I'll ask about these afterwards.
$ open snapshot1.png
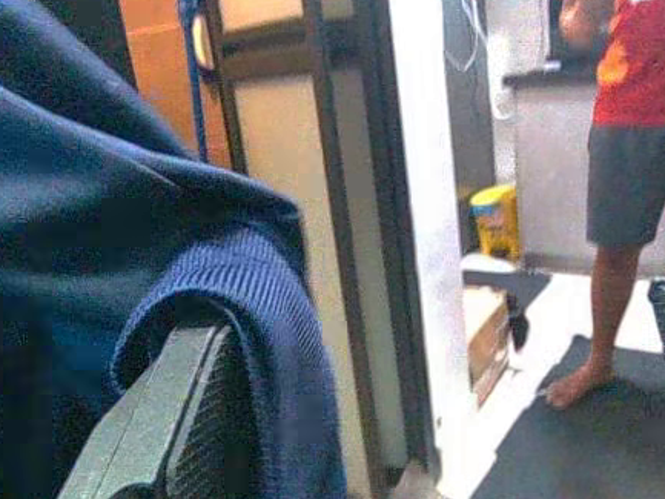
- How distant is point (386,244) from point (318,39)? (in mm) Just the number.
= 358
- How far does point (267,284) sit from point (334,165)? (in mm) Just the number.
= 841
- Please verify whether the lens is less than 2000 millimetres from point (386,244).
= Yes
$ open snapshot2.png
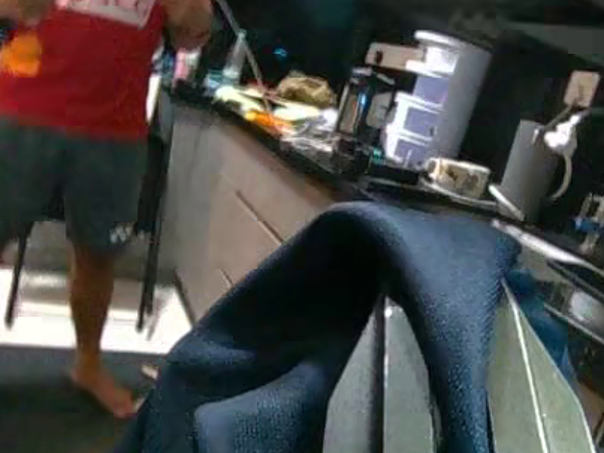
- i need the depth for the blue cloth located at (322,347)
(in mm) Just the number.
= 110
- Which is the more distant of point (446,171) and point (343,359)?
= point (446,171)
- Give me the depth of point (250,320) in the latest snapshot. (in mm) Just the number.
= 121
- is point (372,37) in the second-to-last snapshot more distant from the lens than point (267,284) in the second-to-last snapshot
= Yes
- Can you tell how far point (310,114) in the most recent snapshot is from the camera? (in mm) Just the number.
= 1765
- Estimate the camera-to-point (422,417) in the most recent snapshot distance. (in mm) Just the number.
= 72
